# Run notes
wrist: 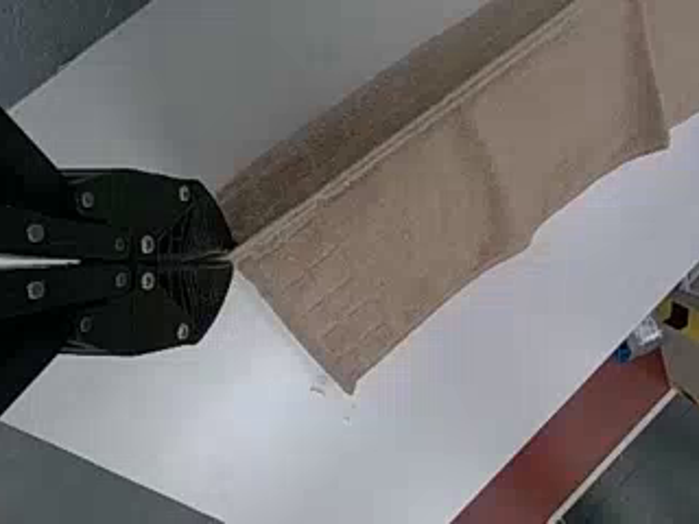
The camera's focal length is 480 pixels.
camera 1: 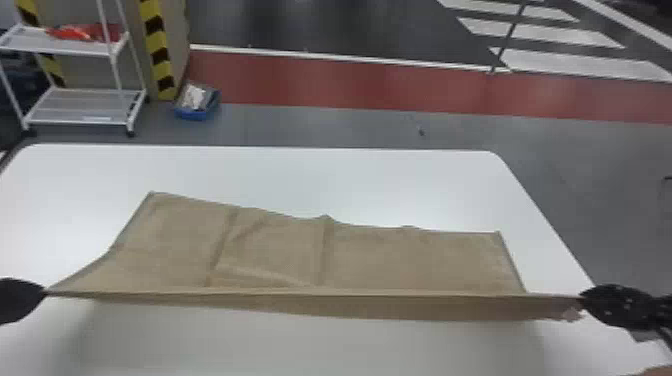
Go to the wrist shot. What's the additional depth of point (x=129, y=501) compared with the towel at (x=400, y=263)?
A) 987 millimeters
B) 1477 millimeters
A) 987 millimeters
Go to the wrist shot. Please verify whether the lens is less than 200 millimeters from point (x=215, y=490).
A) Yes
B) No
B) No
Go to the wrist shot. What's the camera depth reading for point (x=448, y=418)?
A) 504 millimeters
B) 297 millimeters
A) 504 millimeters
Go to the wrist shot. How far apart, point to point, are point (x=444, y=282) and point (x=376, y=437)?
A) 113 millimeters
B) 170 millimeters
B) 170 millimeters
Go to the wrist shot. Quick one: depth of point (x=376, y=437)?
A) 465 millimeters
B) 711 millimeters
A) 465 millimeters
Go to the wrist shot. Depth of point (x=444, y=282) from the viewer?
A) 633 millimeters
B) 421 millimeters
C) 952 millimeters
B) 421 millimeters
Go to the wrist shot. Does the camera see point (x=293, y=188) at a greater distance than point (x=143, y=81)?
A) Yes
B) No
A) Yes
